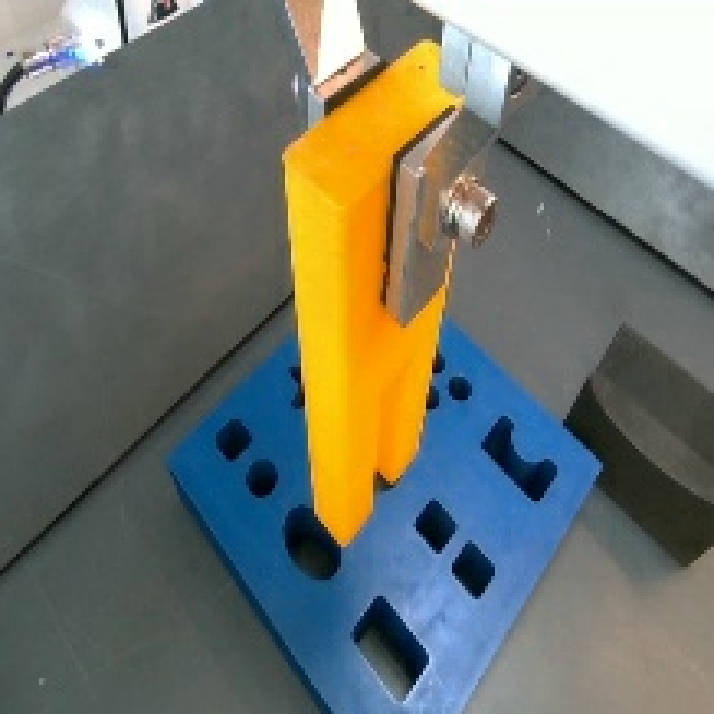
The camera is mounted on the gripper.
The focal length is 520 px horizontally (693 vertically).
the spot at pixel (620, 407) distance from lens:
0.458 metres
camera depth of the spot at pixel (152, 240):
0.418 metres
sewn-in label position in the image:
no sewn-in label in this image
pixel of the block:
(673, 450)
